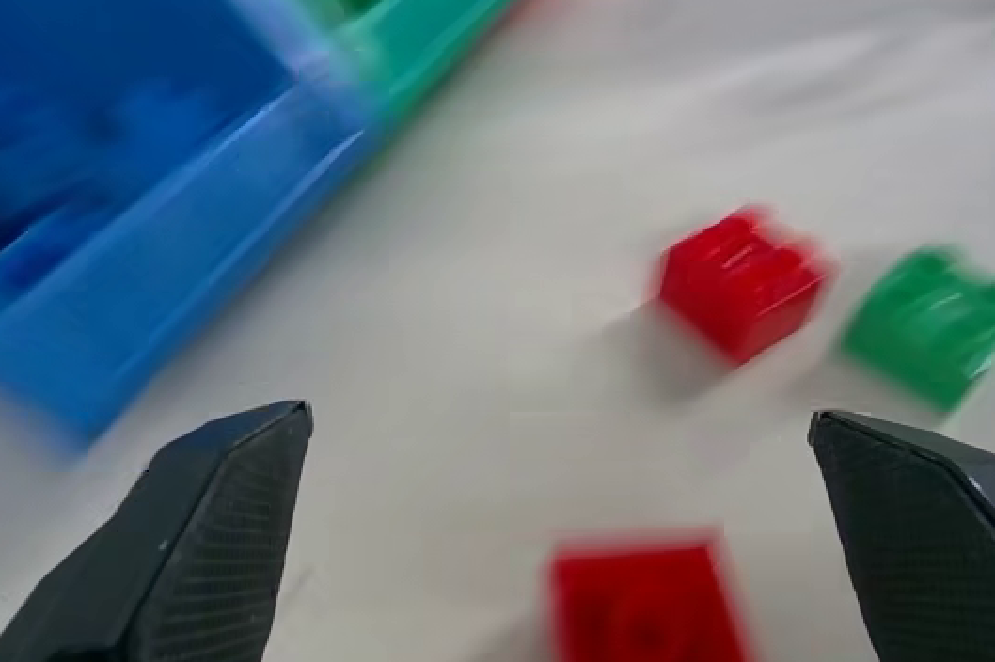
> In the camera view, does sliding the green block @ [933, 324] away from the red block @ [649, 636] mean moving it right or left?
right
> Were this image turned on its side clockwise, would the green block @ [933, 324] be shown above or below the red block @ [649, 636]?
below
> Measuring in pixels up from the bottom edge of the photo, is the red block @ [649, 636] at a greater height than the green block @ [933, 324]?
no
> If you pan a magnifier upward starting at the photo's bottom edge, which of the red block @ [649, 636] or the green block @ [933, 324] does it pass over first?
the red block
